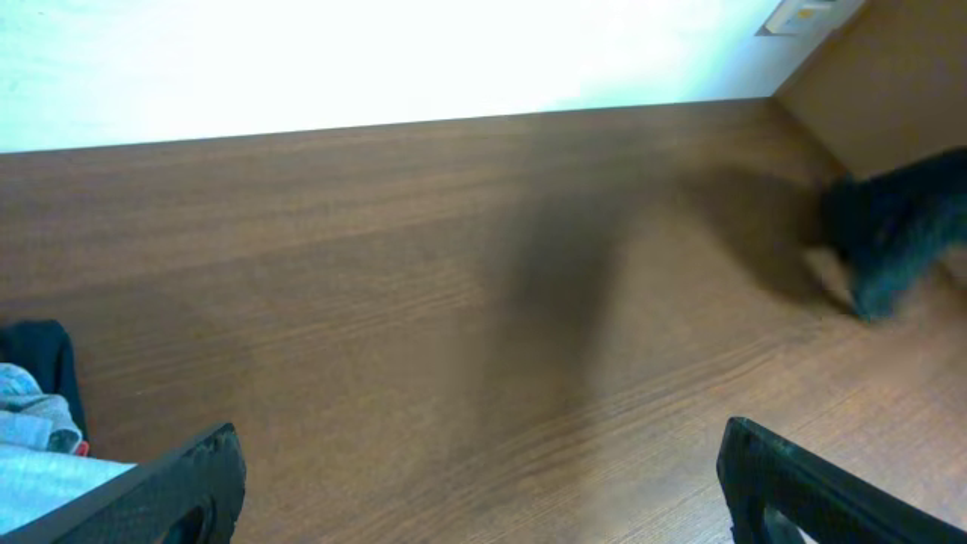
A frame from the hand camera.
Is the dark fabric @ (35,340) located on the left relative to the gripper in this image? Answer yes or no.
yes
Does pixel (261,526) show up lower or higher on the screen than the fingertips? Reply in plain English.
In the picture, pixel (261,526) appears lower than the fingertips.
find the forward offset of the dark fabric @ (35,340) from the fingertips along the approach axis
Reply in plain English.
For the fingertips to be even with the dark fabric @ (35,340), the arm must advance 198 mm.
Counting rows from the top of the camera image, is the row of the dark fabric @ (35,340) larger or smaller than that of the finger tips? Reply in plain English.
The row number is smaller for the dark fabric @ (35,340).
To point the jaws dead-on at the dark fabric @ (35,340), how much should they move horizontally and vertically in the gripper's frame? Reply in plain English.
The sideways and vertical offset from the gripper's axis to the dark fabric @ (35,340) is 298 mm to the left and 110 mm down.
